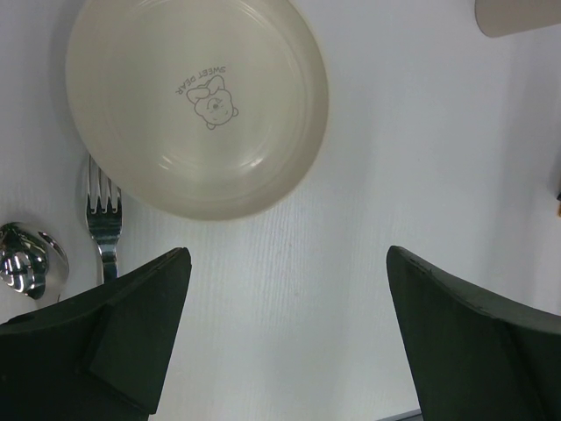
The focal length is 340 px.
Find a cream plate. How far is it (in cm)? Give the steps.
Pixel: (199, 98)
Opposite edges: (72, 110), (328, 110)
Apparent size = 328 - 72 = 256 px
Real size ~ 19.9 cm
Depth = focal length * real size / apparent size = 340 * 19.9 / 256 = 26.4 cm
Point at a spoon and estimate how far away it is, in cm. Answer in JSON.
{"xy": [33, 262], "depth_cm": 22.6}
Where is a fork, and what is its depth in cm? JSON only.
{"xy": [103, 210], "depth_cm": 24.9}
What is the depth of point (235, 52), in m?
0.28
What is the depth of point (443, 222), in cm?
40.0
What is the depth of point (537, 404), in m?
0.06
